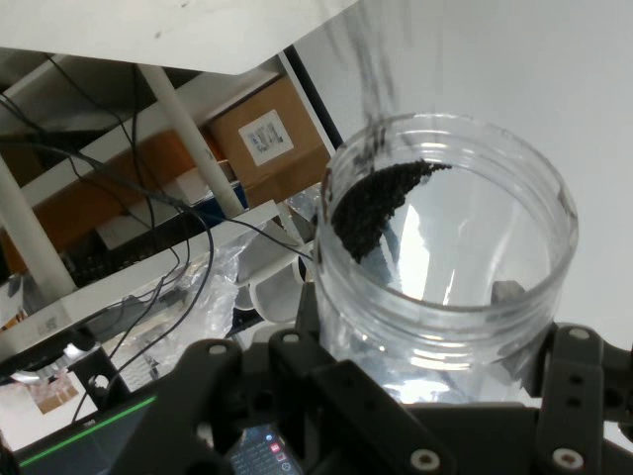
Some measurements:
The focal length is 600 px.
depth at pixel (232, 120) ... 136 centimeters
straight-line distance pixel (469, 90) to pixel (313, 24) ... 36 centimeters
pixel (235, 185) depth from viewpoint ... 142 centimeters
sensor-to-pixel (469, 90) distance ... 100 centimeters
pixel (606, 196) to pixel (31, 155) dist ... 123 centimeters
depth at pixel (606, 196) ... 97 centimeters
camera depth of pixel (165, 47) ... 57 centimeters
